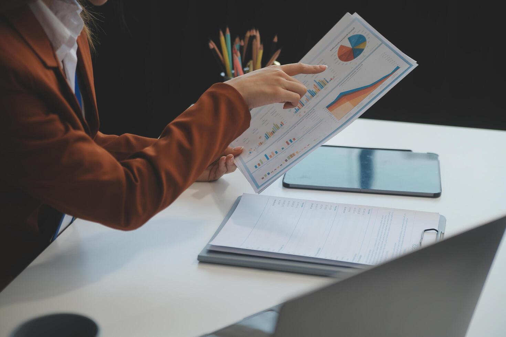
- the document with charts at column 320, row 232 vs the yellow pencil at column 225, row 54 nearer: the document with charts
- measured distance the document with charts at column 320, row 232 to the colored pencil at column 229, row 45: 67.6 cm
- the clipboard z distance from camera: 87.7 cm
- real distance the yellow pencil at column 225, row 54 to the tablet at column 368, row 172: 49.2 cm
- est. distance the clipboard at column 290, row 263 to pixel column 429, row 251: 29.1 cm
